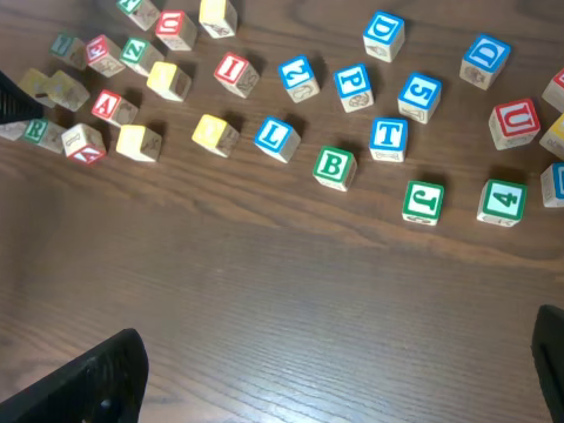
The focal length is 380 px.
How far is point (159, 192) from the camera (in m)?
0.42
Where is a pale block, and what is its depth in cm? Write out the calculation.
Location: (138, 146)
Opposite edges: (135, 159), (144, 127)
Apparent size = √((144 − 135)² + (159 − 127)²) = 33 px
True size ≈ 3.5 cm
Distance from the camera = focal length × true size / apparent size = 380 × 3.5 / 33 = 40.3 cm
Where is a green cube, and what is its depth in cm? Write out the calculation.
Location: (422, 203)
Opposite edges: (419, 222), (426, 184)
Apparent size = √((426 − 419)² + (222 − 184)²) = 39 px
True size ≈ 3.3 cm
Distance from the camera = focal length × true size / apparent size = 380 × 3.3 / 39 = 32.2 cm
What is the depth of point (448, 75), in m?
0.37
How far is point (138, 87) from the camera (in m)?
0.45
